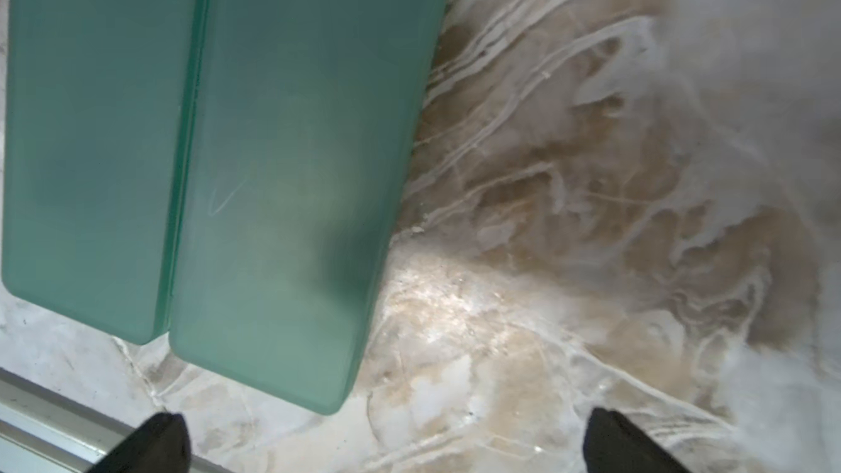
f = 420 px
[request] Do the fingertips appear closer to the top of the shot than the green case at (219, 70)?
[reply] Nope.
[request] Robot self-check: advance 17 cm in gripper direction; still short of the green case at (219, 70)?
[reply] nope
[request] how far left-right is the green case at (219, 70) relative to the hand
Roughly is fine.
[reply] Close to 2 in to the left.
